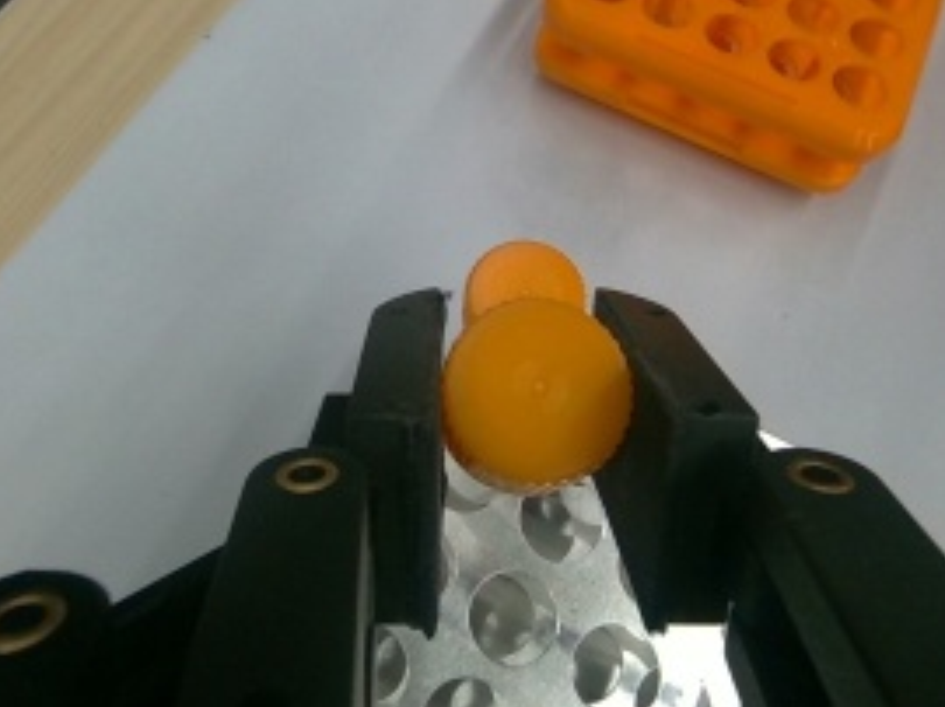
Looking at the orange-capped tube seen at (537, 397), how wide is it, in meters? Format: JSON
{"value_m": 0.021}
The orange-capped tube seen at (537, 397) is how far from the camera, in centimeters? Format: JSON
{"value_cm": 8.3}
